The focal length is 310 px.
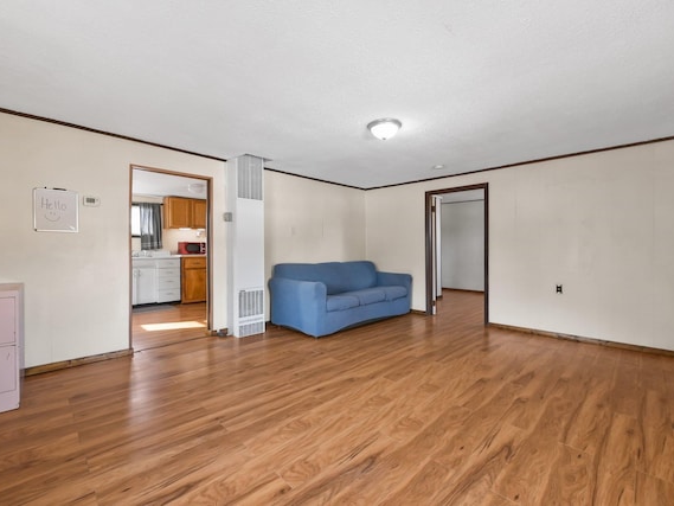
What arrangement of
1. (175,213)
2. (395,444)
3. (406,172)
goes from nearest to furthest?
1. (395,444)
2. (406,172)
3. (175,213)

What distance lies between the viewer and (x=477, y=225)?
794 cm

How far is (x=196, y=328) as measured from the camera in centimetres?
444

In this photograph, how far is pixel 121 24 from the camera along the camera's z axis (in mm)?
1637

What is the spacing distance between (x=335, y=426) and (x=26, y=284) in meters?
2.97

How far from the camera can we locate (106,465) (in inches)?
63.7

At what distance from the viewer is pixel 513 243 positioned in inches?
176

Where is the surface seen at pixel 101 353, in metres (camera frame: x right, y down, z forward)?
(-2.41, 1.03, 3.16)

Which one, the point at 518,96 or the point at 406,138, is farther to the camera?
the point at 406,138

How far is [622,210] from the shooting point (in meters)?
3.67

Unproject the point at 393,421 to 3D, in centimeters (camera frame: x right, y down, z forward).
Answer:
(37, 111, 208)

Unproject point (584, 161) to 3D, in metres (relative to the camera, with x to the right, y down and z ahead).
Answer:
(3.02, -1.11, 3.90)

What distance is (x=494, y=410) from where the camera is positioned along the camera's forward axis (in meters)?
2.22

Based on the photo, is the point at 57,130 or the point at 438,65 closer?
the point at 438,65

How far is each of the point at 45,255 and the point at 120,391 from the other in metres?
1.50

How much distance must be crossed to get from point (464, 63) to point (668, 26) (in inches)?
39.3

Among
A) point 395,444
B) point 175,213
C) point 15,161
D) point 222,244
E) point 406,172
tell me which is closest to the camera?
point 395,444

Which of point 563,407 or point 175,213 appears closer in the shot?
point 563,407

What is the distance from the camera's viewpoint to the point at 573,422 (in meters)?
2.08

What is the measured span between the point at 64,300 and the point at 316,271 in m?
2.99

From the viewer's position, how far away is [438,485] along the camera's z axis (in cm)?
152

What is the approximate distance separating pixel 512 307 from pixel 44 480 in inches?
194

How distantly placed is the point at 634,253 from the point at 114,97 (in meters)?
5.37
